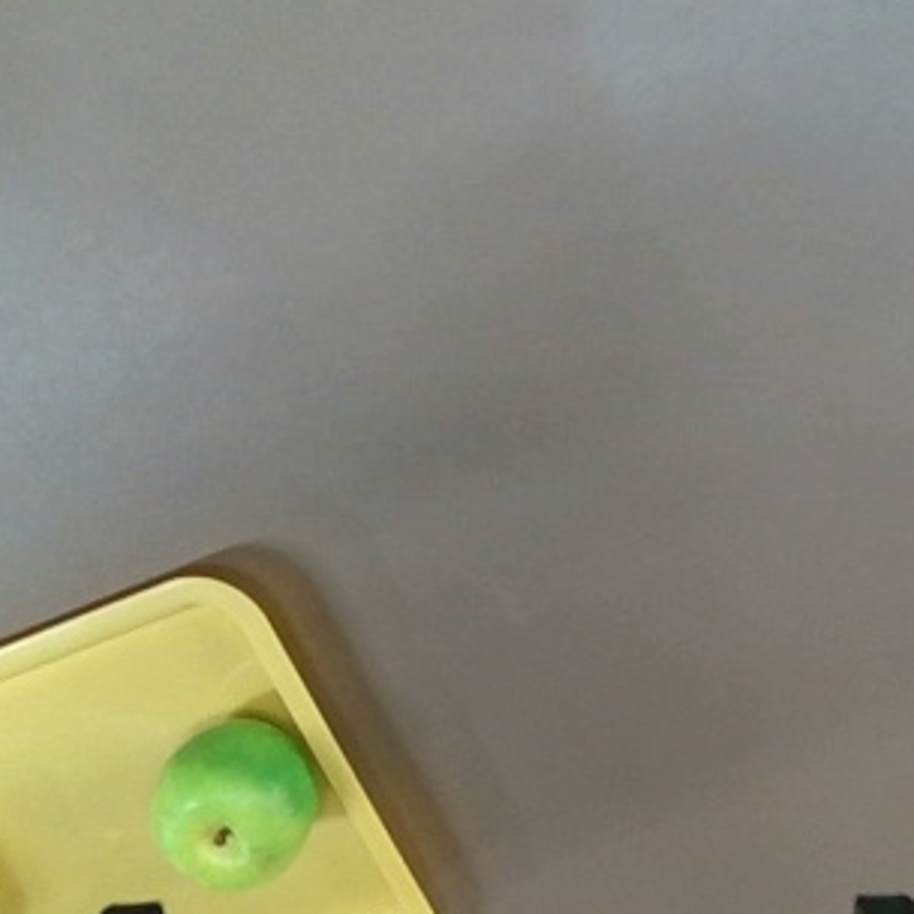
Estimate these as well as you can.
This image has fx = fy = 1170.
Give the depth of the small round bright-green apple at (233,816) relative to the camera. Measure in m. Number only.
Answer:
0.566
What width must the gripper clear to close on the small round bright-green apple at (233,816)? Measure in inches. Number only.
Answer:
3.0
